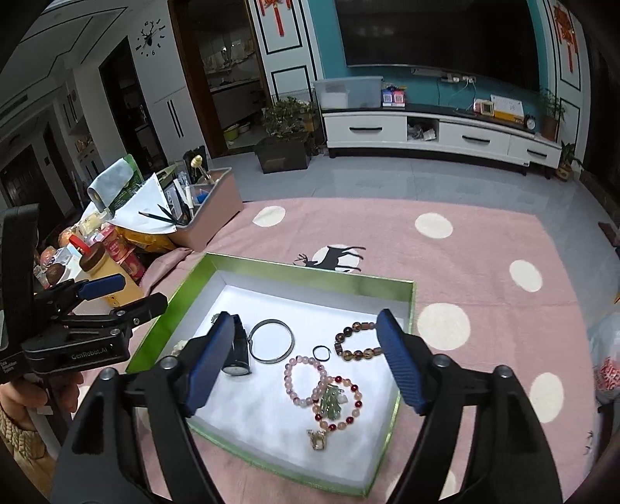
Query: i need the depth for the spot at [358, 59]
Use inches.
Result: The z-distance from the camera to the spot at [358, 59] is 52.6 in.
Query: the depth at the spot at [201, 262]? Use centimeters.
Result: The spot at [201, 262] appears at a camera distance of 31.2 cm.
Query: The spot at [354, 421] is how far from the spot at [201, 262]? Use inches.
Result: The Euclidean distance from the spot at [201, 262] to the spot at [354, 421] measures 10.9 in.
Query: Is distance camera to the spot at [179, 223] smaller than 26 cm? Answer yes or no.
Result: no
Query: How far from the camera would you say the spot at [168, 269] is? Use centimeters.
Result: The depth of the spot at [168, 269] is 41.2 cm.
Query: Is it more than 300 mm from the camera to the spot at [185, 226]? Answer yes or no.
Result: yes
